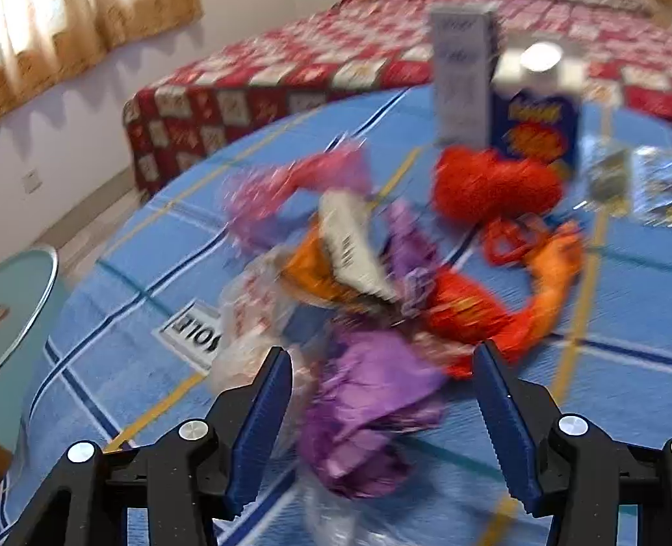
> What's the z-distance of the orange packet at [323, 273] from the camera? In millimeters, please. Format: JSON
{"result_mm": 165}
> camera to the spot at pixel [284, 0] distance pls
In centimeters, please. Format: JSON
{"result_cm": 233.9}
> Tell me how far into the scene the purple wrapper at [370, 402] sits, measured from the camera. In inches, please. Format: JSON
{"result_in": 4.7}
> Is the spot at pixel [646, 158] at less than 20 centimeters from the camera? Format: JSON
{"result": false}
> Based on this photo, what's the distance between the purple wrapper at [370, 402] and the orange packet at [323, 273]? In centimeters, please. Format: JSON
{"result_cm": 6.2}
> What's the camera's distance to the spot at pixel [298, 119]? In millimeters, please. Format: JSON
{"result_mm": 419}
